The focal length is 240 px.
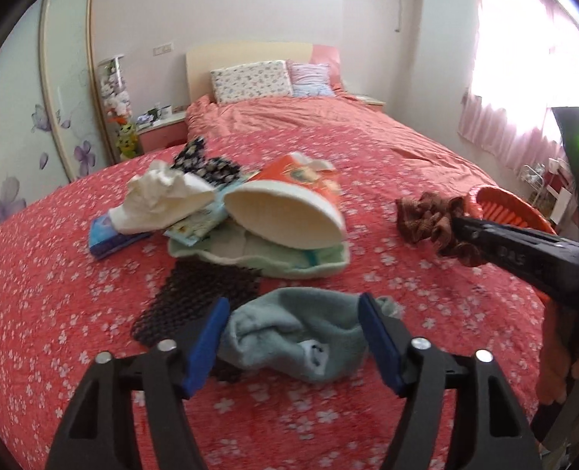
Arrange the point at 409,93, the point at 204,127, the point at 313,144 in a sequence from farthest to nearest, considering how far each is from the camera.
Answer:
the point at 409,93, the point at 204,127, the point at 313,144

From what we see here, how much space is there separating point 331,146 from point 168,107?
1874mm

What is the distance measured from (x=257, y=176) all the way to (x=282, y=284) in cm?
8.5

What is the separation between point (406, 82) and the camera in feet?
7.344

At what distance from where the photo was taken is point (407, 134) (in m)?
1.218

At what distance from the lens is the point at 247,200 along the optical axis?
6.53 inches

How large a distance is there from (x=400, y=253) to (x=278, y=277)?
0.109 m

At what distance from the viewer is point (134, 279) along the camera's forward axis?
0.540 feet

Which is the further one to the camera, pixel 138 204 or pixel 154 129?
pixel 154 129

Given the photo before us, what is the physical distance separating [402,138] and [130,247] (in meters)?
1.373

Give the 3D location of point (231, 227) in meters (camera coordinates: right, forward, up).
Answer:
(-0.050, 0.197, 0.007)

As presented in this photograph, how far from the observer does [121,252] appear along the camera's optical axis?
0.186 m

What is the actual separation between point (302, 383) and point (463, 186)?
1.014 meters

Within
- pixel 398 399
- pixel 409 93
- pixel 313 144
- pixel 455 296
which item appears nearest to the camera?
pixel 398 399

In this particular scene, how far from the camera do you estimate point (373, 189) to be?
0.263 metres

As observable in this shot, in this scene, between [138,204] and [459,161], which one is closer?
[138,204]

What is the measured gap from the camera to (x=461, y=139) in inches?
73.60

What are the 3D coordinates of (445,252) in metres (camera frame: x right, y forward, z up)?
(0.130, 0.166, -0.014)

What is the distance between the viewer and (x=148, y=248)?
0.191 meters

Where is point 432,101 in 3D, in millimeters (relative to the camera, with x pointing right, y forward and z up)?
(1635, 2024, 1566)

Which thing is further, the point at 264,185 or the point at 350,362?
the point at 264,185

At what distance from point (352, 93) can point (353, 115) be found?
1129 mm

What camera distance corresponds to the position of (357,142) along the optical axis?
375 millimetres
